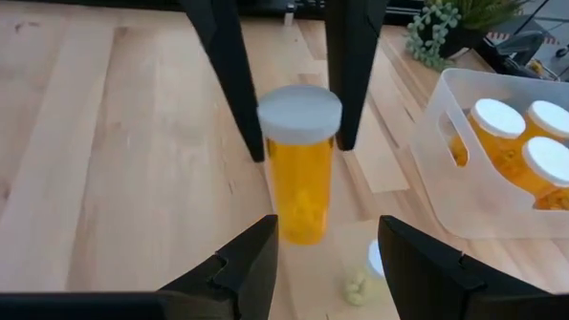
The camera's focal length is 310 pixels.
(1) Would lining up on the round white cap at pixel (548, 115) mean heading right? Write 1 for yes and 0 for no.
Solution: 1
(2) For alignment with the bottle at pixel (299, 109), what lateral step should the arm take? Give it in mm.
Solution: Approximately 12 millimeters to the left.
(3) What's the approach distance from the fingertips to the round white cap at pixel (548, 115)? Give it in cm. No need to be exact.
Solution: About 19 centimeters along the axis.
